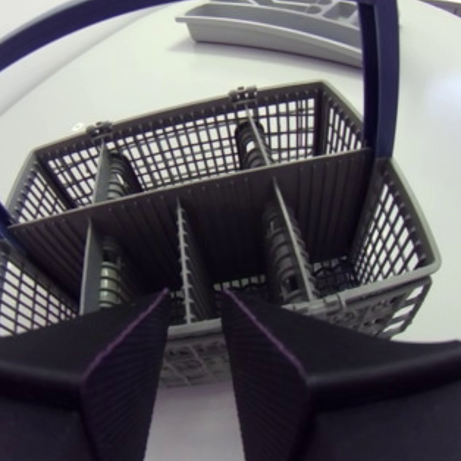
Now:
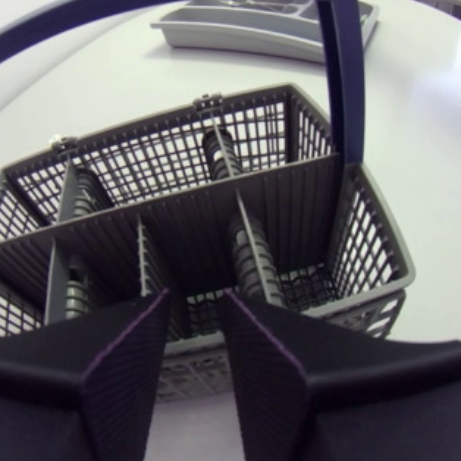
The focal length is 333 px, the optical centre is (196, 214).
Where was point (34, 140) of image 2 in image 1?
[57, 127]
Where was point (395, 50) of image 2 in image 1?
[417, 53]
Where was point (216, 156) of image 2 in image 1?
[249, 147]
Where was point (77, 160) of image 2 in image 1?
[110, 145]
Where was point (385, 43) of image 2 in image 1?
[407, 45]
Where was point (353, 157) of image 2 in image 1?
[383, 152]
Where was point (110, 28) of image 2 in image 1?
[133, 21]
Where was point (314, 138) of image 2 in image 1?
[344, 134]
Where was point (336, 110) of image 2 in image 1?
[371, 107]
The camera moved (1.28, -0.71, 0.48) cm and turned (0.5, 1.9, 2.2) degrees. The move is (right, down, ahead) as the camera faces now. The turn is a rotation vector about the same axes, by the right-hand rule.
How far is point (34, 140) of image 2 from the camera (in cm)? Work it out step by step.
Same point in image 1: (57, 127)
Lens distortion: too large to triangulate
Depth by eye ≈ 46.3 cm
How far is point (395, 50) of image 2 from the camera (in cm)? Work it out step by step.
Same point in image 1: (417, 53)
Lens distortion: too large to triangulate
Depth by eye ≈ 42.8 cm
